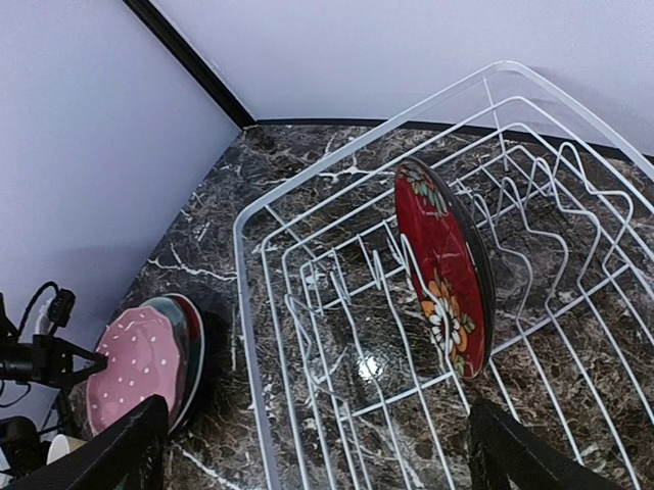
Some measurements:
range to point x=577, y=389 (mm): 200
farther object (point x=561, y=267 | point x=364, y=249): point x=364, y=249
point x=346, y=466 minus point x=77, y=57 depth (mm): -210
